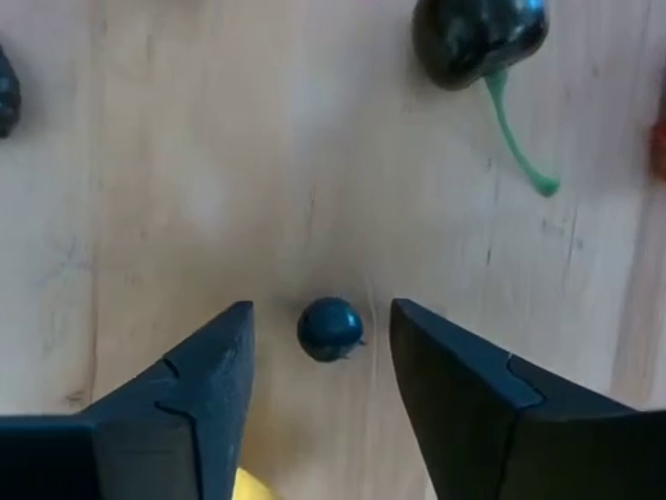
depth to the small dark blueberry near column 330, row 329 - 0.107 metres.
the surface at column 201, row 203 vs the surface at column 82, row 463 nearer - The surface at column 82, row 463.
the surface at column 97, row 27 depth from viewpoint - 0.099 metres.
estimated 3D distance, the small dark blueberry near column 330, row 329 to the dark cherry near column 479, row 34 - 0.069 metres.
